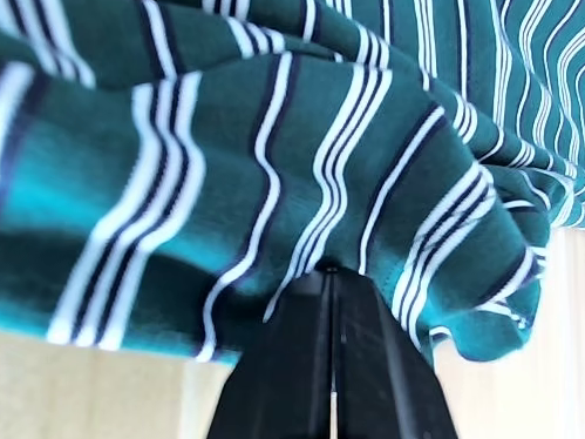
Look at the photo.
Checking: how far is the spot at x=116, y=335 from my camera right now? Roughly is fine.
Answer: I'd estimate 74 millimeters.
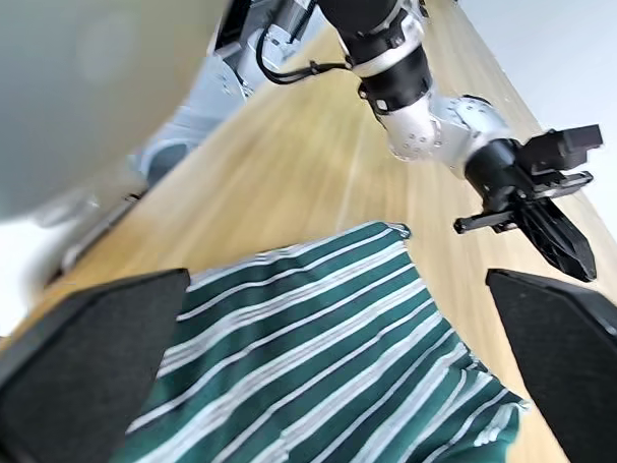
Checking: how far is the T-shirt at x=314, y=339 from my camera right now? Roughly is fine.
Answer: I'd estimate 229 millimeters.
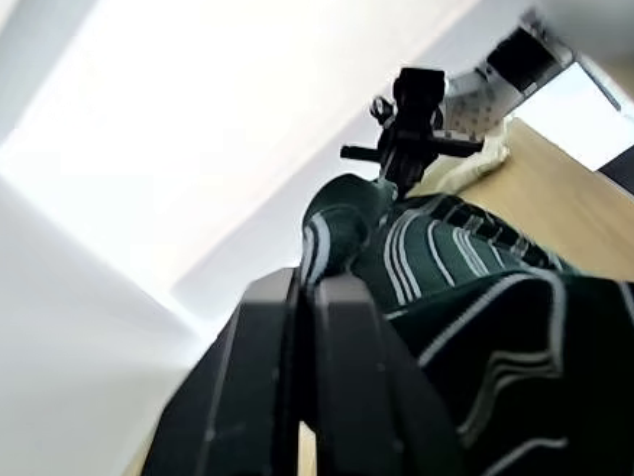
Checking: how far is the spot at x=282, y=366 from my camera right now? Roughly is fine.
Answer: I'd estimate 67 millimeters.
